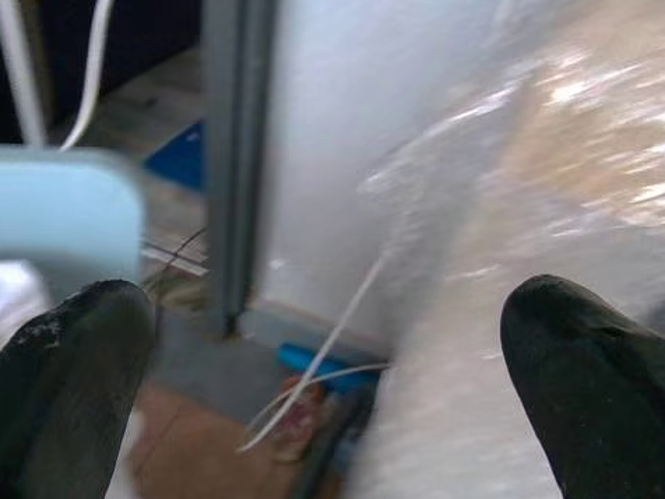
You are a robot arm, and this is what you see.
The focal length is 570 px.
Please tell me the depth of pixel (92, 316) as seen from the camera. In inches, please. ~3.1 inches
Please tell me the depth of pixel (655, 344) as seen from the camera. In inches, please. ~3.1 inches
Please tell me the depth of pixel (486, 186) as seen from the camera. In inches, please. ~7.7 inches
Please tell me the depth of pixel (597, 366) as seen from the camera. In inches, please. ~3.0 inches
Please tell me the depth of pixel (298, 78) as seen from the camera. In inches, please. ~32.2 inches
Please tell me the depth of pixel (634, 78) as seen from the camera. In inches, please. ~6.3 inches
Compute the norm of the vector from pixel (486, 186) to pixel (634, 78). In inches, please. ~2.1 inches
